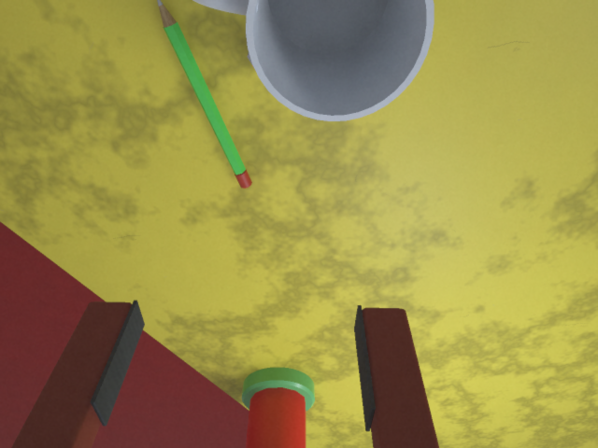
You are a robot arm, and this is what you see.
From the viewpoint of this photo, the surface at (13,251) is 124 centimetres away.
The vector from the pencil at pixel (204,95) to the surface at (13,251) has a length of 125 centimetres.
The segment joining the surface at (355,180) and the surface at (70,35) has a length of 22 centimetres.
From the camera's viewpoint, the farther of the surface at (438,429) and the surface at (71,104) is the surface at (438,429).
